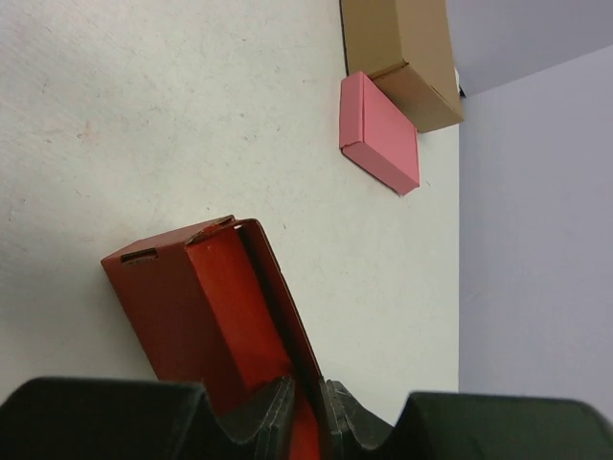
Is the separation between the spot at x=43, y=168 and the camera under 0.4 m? yes
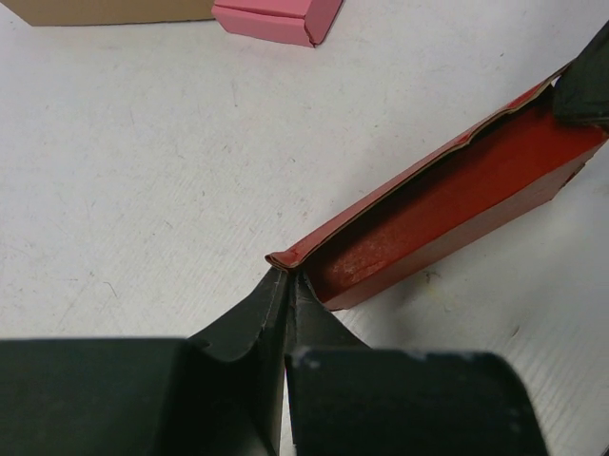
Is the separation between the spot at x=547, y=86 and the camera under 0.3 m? yes
